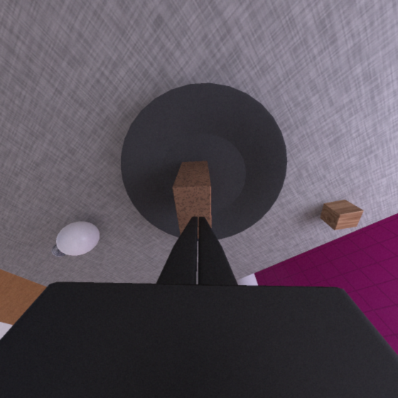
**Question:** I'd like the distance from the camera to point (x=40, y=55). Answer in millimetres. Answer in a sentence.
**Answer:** The camera depth at point (x=40, y=55) is 145 mm.

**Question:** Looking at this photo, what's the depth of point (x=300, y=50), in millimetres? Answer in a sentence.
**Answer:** The camera sees point (x=300, y=50) at a depth of 141 mm.

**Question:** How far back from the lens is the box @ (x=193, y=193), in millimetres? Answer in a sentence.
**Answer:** The distance from the camera to the box @ (x=193, y=193) is 129 mm.

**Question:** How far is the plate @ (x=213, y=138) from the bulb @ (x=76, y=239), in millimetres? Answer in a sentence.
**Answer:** The distance from the plate @ (x=213, y=138) to the bulb @ (x=76, y=239) is 257 mm.

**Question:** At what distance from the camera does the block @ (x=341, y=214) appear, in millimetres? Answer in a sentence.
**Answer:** Along the camera's viewing axis, the block @ (x=341, y=214) is 208 mm out.

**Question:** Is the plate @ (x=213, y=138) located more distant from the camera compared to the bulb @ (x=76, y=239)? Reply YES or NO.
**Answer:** NO.

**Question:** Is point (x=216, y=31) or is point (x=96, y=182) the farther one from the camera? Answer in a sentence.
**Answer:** Between point (x=216, y=31) and point (x=96, y=182), the object deeper in the scene is point (x=96, y=182).

